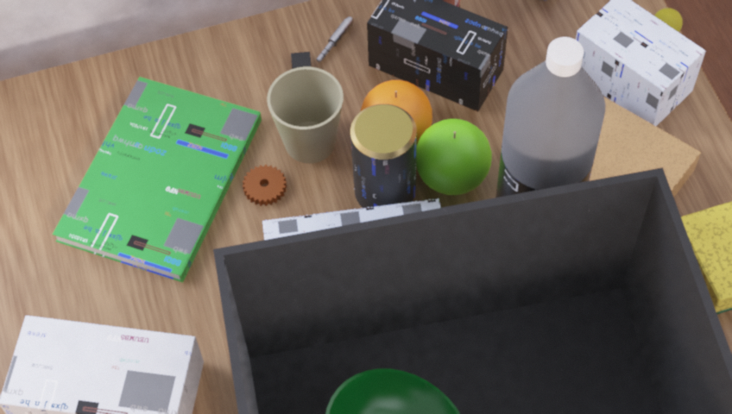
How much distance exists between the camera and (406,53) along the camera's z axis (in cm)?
141.7

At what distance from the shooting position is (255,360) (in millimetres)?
1292

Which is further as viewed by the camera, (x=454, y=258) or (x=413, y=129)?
(x=413, y=129)

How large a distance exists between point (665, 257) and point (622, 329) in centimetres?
16.7

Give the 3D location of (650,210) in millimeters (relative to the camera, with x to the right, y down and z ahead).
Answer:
(258, 3, 1173)

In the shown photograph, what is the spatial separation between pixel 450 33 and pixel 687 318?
43.8 cm

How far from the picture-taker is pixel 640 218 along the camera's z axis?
3.932 feet

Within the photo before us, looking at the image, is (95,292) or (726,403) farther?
(95,292)

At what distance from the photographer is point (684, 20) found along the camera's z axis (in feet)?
7.868

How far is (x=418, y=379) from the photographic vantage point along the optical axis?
1.195 meters

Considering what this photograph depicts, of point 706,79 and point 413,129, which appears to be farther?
point 706,79

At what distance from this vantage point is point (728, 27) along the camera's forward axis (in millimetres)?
2387

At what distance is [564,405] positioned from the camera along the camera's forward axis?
125.9 centimetres

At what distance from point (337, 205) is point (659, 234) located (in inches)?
14.64

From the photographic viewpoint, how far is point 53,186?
1405 millimetres

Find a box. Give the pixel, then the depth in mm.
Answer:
(438, 48), 1387 mm

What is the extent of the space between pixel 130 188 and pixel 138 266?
89mm

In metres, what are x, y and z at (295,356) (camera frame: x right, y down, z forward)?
(-0.070, 0.150, 1.293)
